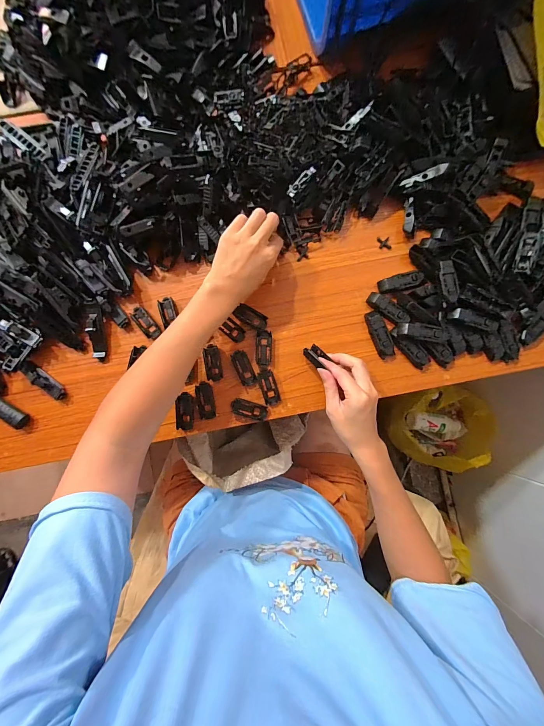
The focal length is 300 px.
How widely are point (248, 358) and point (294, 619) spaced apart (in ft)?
0.920

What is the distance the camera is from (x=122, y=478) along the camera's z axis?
0.270 m

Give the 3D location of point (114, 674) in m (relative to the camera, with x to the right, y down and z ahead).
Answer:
(-0.101, 0.201, 0.193)

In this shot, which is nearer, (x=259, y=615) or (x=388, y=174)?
(x=259, y=615)

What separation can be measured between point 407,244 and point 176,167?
327mm

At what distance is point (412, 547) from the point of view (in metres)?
0.361

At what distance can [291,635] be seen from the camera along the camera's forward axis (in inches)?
9.58

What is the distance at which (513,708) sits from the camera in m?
0.219

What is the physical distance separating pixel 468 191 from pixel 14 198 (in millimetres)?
595

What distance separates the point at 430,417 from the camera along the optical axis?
800 millimetres

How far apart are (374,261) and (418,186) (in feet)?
0.347

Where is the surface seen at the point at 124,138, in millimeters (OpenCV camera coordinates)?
(-203, -309, 412)

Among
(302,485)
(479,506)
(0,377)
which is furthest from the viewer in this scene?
(479,506)

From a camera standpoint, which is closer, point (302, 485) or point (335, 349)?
point (335, 349)

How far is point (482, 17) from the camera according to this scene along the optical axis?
0.384 meters

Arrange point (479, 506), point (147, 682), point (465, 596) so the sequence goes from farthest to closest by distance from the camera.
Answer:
point (479, 506) > point (465, 596) > point (147, 682)

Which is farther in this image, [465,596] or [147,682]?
[465,596]

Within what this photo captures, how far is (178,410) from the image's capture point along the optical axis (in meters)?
0.406

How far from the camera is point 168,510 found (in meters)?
0.575

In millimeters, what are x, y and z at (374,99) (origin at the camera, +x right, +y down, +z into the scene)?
(132, -340, 385)

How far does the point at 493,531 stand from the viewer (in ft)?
2.670

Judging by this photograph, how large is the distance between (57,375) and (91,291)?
125mm

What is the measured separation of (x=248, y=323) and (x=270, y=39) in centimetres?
43.5
